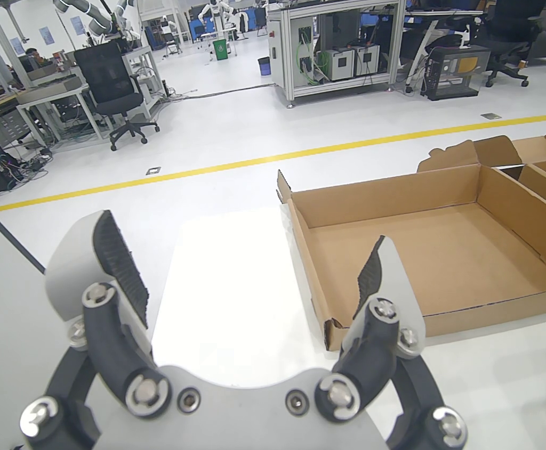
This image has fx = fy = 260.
The distance from the camera to the point at (357, 67) is 9.8 feet.
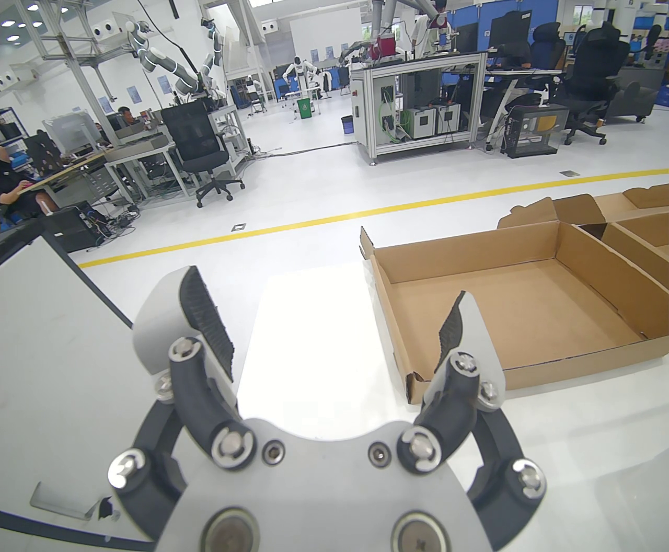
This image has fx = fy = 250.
The distance from the camera to the point at (372, 305) is 1.4 feet.
